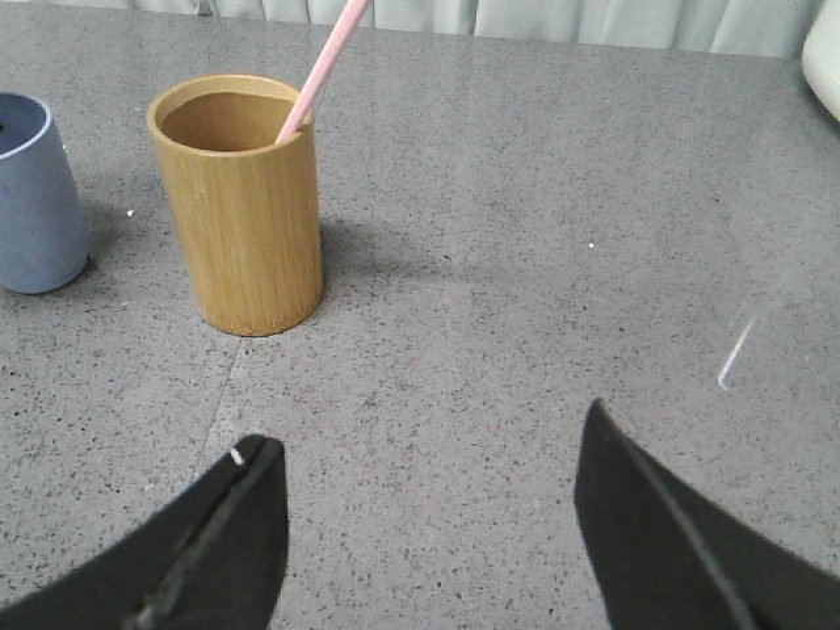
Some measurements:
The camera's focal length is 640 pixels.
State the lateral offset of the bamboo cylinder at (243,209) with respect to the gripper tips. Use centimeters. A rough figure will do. 9 centimeters left, more or less.
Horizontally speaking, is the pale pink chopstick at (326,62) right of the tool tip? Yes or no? No
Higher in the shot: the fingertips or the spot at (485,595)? The fingertips are higher in the shot.
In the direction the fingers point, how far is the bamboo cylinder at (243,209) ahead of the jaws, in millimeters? Looks like 223 millimeters.
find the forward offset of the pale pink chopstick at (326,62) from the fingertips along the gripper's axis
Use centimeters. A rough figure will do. Roughly 21 centimeters.
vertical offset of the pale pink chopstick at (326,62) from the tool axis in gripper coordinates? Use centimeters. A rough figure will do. You'd move 7 centimeters up.
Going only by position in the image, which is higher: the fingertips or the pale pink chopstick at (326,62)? The pale pink chopstick at (326,62) is higher in the image.
